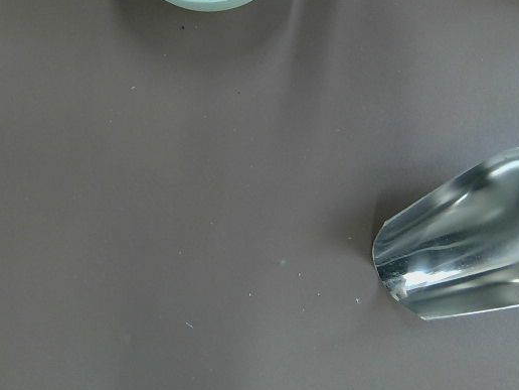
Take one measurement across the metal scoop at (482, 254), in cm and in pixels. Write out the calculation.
Real span ≈ 9.6 cm
Opposite edges: (469, 169), (491, 310)
Apparent span = √((491 − 469)² + (310 − 169)²) = 143 px
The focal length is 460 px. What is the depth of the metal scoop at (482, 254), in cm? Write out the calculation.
Depth = focal length × real span / apparent span = 460 × 9.6 / 143 = 30.9 cm
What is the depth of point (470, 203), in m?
0.313
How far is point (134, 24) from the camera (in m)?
0.351
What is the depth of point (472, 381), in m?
0.319
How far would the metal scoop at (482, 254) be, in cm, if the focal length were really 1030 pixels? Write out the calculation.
Depth = focal length × real span / apparent span = 1030 × 9.6 / 143 = 69.1 cm
